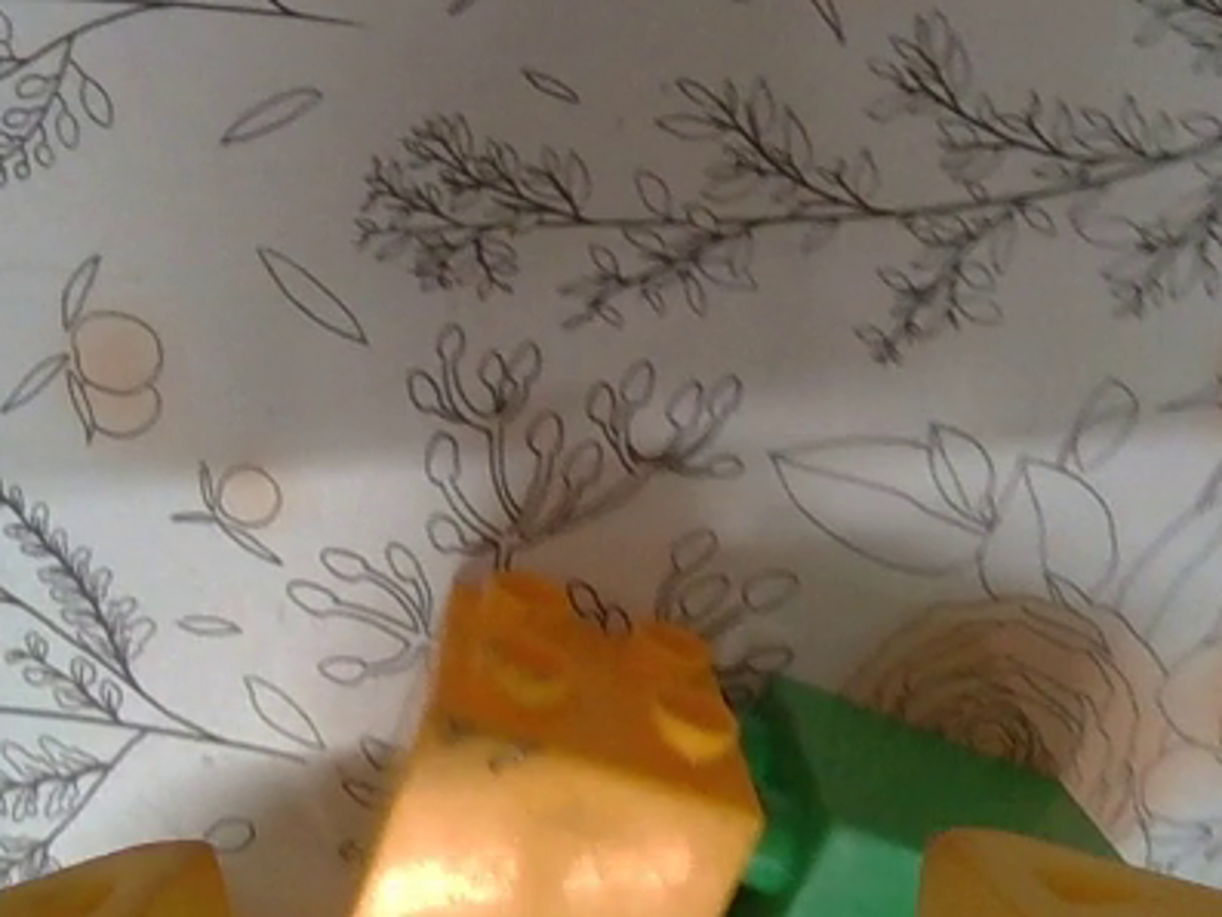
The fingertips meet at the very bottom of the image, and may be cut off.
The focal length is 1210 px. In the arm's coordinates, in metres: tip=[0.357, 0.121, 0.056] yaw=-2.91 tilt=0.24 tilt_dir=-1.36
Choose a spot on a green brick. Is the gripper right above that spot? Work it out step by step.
Green brick: at (875, 915)
Where the gripper would land: (572, 817)
Error right in the image ≈ 0.027 m
Error up in the image ≈ -0.011 m
Image right, in the arm's axes = (cos(yaw), sin(yaw)) = (cos(-2.91), sin(-2.91)) = (-0.973, -0.230)
Image up, in the arm's axes = (-sin(yaw), cos(yaw)) = (0.230, -0.973)
Move = error right × image right + error up × image up = 0.027 × (-0.973, -0.230) + (-0.011) × (0.230, -0.973) = (-0.029, 0.004) m
New position = tip + move = (0.357, 0.121) + (-0.029, 0.004) = (0.328, 0.125) m
Length of the move = √((-0.029)² + 0.004²) = 0.029 m
Lined up (within 0.02 m)? 0.029 ≥ 0.02, so no
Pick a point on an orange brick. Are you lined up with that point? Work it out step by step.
Orange brick: at (537, 881)
Where the gripper would land: (572, 817)
Error right in the image ≈ -0.004 m
Error up in the image ≈ -0.006 m
Image right, in the arm's axes = (cos(yaw), sin(yaw)) = (cos(-2.91), sin(-2.91)) = (-0.973, -0.230)
Image up, in the arm's axes = (-sin(yaw), cos(yaw)) = (0.230, -0.973)
Move = error right × image right + error up × image up = -0.004 × (-0.973, -0.230) + (-0.006) × (0.230, -0.973) = (0.003, 0.007) m
New position = tip + move = (0.357, 0.121) + (0.003, 0.007) = (0.360, 0.128) m
Length of the move = √(0.003² + 0.007²) = 0.008 m
Lined up (within 0.02 m)? 0.008 < 0.02, so yes
